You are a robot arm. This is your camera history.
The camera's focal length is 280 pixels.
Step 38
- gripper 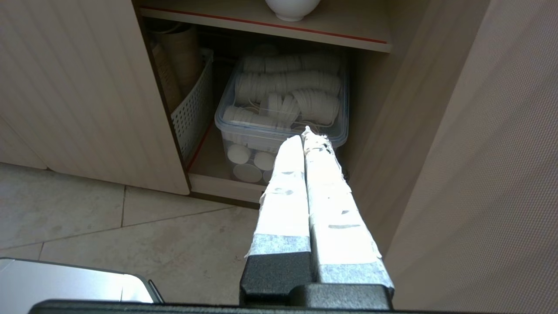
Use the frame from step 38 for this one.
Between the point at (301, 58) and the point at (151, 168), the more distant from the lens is the point at (301, 58).
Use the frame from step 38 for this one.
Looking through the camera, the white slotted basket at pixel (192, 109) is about 776 mm away.
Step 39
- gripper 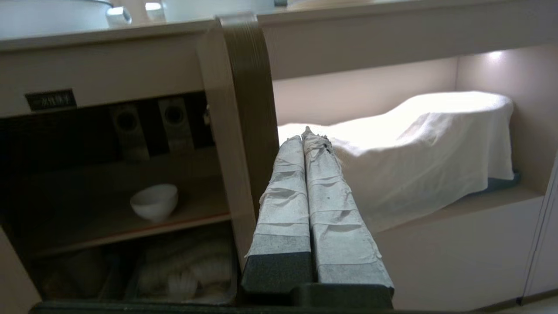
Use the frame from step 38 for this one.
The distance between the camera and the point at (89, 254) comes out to 728 mm.
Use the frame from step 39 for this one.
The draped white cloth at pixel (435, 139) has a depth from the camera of 737 mm.
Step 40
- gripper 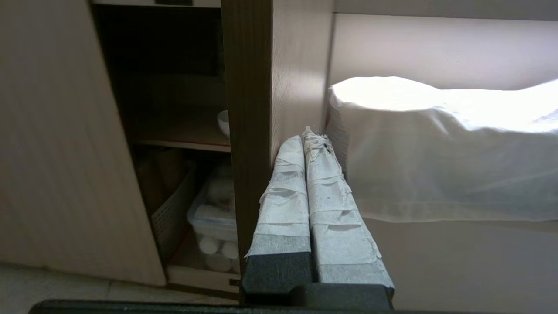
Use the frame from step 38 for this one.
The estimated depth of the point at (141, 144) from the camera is 653 mm.
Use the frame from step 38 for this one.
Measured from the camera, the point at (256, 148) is 698 mm away.
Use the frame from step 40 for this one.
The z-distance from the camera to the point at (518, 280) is 697 mm.
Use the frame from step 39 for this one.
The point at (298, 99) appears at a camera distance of 911 mm.
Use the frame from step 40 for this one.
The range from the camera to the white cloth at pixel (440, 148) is 589 mm.
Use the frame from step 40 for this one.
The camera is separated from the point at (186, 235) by 1014 mm.
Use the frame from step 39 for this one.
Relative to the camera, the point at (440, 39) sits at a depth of 569 mm.
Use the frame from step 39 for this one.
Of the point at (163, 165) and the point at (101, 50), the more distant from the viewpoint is the point at (163, 165).
